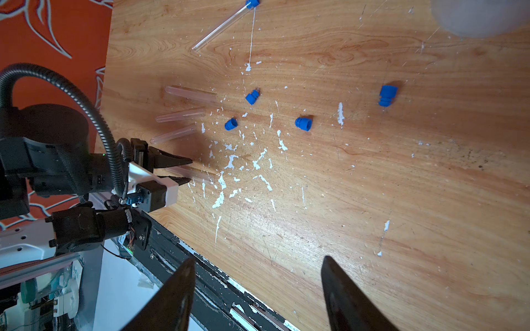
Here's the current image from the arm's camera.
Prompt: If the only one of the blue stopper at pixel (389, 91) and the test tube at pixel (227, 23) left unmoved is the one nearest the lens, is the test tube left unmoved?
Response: no

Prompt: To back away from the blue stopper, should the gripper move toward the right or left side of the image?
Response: left

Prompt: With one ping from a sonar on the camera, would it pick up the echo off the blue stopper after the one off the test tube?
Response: no

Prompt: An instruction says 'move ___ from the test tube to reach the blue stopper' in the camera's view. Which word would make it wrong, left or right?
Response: left

